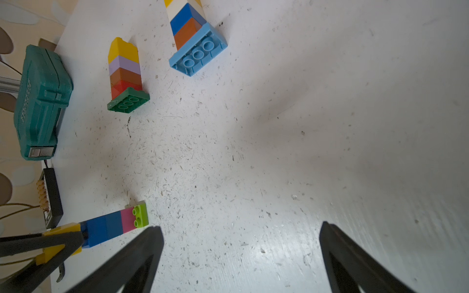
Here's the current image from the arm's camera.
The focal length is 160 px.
[request] Say the move that gets the fingers lined up with the lego column @ (199, 41).
[reply] left: 0.044 m, up: 0.101 m
[request] How far to go forward till I'm level with the lego column @ (199, 41)?
[reply] about 0.140 m
